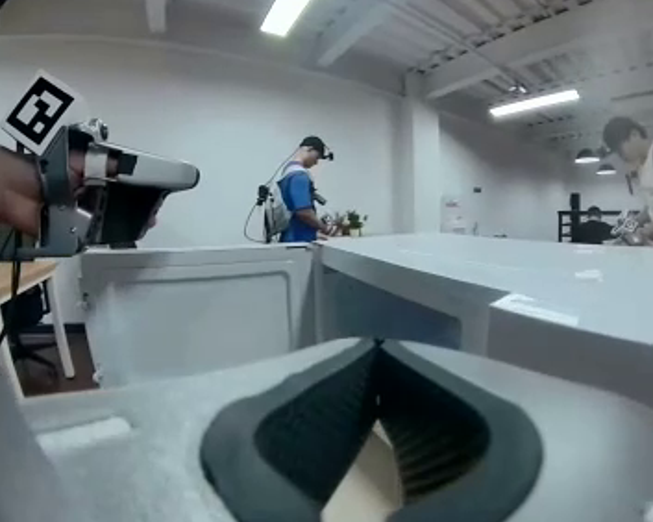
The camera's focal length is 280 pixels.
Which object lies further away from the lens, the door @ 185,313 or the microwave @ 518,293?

the door

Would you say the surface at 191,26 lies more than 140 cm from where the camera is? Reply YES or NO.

YES

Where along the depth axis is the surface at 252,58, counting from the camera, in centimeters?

231.1 cm

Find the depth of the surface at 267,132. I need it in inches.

102.0 in

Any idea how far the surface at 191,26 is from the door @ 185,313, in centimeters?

293.5 cm

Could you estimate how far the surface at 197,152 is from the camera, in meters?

2.377 m

